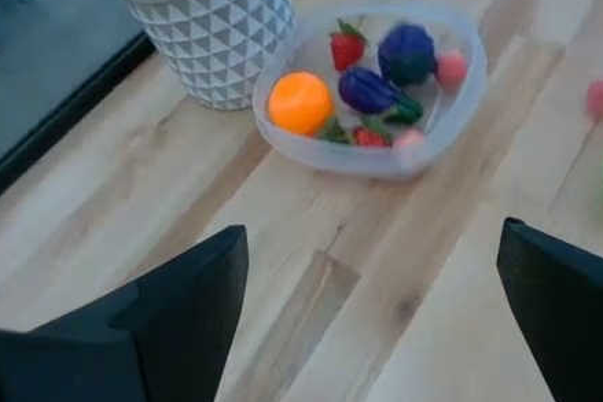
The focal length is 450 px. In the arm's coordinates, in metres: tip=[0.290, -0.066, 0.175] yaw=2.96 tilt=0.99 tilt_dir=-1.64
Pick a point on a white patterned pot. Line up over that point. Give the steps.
White patterned pot: pixel (219, 25)
Where the gripper would land: (404, 385)
Gap right in the image ≈ -0.116 m
Gap up in the image ≈ 0.247 m
Image right, in the arm's axes = (cos(yaw), sin(yaw)) = (cos(2.96), sin(2.96)) = (-0.984, 0.181)
Image up, in the arm's axes = (-sin(yaw), cos(yaw)) = (-0.181, -0.984)
Move = gap right * image right + gap up * image up = -0.116 * (-0.984, 0.181) + 0.247 * (-0.181, -0.984) = (0.069, -0.264) m
New position = tip + move = (0.290, -0.066) + (0.069, -0.264) = (0.359, -0.330) m
Distance to move = sqrt(0.069^2 + (-0.264)^2) = 0.273 m
Lined up already (within 0.02 m)? 0.273 >= 0.02, so no
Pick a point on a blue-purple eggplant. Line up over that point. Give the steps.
Blue-purple eggplant: pixel (371, 96)
Where the gripper would land: (404, 385)
Gap right in the image ≈ -0.004 m
Gap up in the image ≈ 0.203 m
Image right, in the arm's axes = (cos(yaw), sin(yaw)) = (cos(2.96), sin(2.96)) = (-0.984, 0.181)
Image up, in the arm's axes = (-sin(yaw), cos(yaw)) = (-0.181, -0.984)
Move = gap right * image right + gap up * image up = -0.004 * (-0.984, 0.181) + 0.203 * (-0.181, -0.984) = (-0.033, -0.200) m
New position = tip + move = (0.290, -0.066) + (-0.033, -0.200) = (0.257, -0.266) m
Distance to move = sqrt((-0.033)^2 + (-0.200)^2) = 0.203 m
Lined up already (within 0.02 m)? 0.203 >= 0.02, so no
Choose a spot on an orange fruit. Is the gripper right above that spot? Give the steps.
Orange fruit: pixel (301, 100)
Where the gripper would land: (404, 385)
Gap right in the image ≈ -0.057 m
Gap up in the image ≈ 0.193 m
Image right, in the arm's axes = (cos(yaw), sin(yaw)) = (cos(2.96), sin(2.96)) = (-0.984, 0.181)
Image up, in the arm's axes = (-sin(yaw), cos(yaw)) = (-0.181, -0.984)
Move = gap right * image right + gap up * image up = -0.057 * (-0.984, 0.181) + 0.193 * (-0.181, -0.984) = (0.021, -0.200) m
New position = tip + move = (0.290, -0.066) + (0.021, -0.200) = (0.311, -0.266) m
Distance to move = sqrt(0.021^2 + (-0.200)^2) = 0.201 m
Lined up (within 0.02 m)? 0.201 >= 0.02, so no
